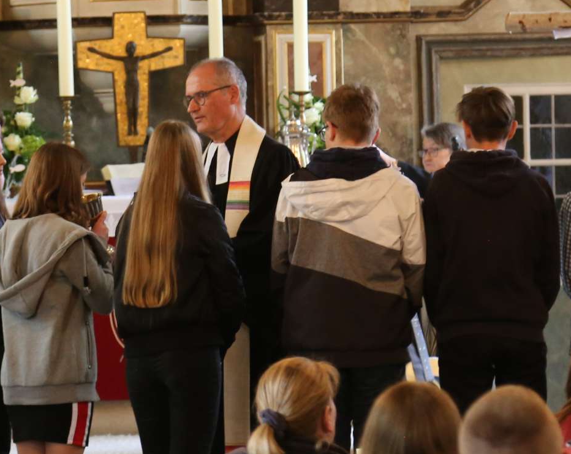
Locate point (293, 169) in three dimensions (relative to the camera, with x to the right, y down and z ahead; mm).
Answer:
(24, -184, 8119)

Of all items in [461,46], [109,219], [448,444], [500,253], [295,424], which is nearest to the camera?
[448,444]

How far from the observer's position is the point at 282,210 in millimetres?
7393

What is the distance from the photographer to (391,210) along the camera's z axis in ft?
23.5

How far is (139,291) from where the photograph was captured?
7.33 meters

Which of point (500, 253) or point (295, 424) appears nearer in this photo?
point (295, 424)

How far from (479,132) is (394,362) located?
0.69 m

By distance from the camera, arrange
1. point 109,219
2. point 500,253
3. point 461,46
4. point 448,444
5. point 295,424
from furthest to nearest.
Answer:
point 461,46 → point 109,219 → point 500,253 → point 295,424 → point 448,444

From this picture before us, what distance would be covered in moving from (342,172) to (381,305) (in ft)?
1.28

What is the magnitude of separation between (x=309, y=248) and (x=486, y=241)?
20.0 inches

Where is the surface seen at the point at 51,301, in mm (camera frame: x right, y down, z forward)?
(-724, 231, 7906)

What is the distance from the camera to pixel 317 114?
38.0 feet

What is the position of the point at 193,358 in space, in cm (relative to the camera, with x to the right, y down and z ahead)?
(-27, 38, 737)

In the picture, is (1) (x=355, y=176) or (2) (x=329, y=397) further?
(1) (x=355, y=176)

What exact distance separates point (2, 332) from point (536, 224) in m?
2.01

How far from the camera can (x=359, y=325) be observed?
7.11 metres

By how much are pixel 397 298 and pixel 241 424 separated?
1.19 meters

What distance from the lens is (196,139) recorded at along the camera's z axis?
7.51 m

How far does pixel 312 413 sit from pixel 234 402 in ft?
9.96

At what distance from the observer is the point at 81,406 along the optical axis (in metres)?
7.97

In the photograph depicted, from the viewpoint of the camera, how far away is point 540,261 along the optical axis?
726cm

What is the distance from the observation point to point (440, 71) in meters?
13.9
